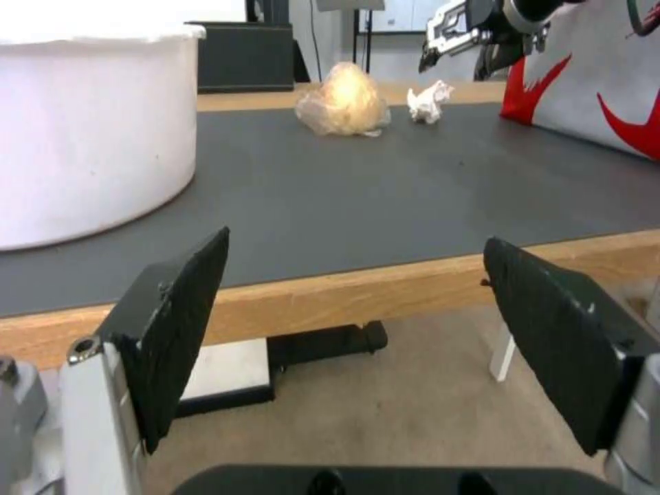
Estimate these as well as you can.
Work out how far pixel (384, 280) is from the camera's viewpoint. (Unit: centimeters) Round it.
20
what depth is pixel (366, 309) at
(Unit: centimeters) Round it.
20
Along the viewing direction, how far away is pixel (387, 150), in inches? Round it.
15
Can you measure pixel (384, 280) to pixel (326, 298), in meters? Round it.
0.04
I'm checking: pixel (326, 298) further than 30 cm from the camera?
no
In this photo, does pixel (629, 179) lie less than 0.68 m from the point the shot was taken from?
yes
